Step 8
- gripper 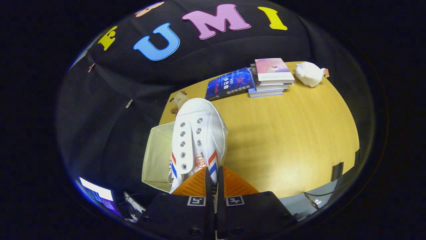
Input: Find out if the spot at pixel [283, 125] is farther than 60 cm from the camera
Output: Nope.
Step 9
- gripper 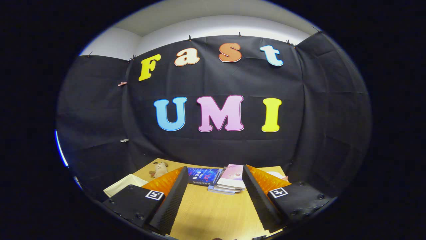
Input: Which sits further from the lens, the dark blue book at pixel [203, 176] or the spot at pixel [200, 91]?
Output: It would be the spot at pixel [200, 91].
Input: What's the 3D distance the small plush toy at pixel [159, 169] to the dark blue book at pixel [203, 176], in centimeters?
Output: Around 34.5 cm.
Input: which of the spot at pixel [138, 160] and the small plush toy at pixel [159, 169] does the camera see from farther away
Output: The spot at pixel [138, 160], by depth.
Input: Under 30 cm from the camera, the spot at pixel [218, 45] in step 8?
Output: Nope.
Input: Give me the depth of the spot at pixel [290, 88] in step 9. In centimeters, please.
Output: That's 71.5 cm.
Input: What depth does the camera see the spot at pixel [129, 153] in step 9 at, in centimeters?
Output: Approximately 94.5 cm.
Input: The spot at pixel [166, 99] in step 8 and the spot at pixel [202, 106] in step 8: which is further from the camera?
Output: The spot at pixel [166, 99] in step 8 lies farther out.
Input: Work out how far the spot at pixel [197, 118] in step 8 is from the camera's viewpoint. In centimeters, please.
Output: The spot at pixel [197, 118] in step 8 sits about 16.0 cm away.
